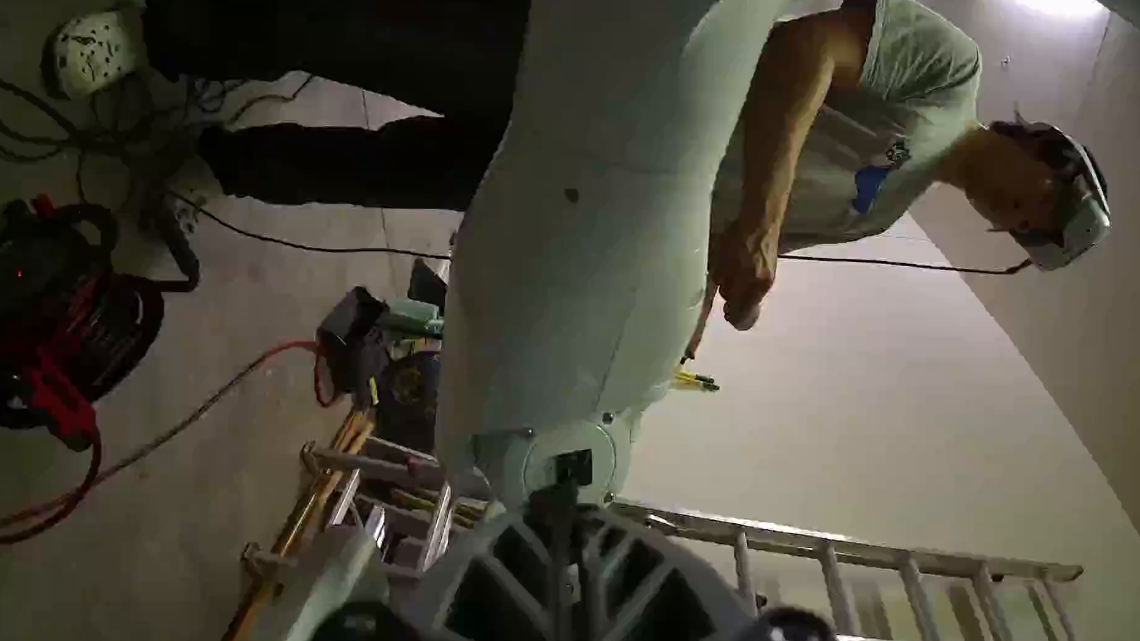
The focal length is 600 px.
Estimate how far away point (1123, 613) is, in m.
1.76
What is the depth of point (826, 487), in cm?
223.6
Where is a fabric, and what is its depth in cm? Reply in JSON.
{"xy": [878, 138], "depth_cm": 97.7}
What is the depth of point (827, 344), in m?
2.98
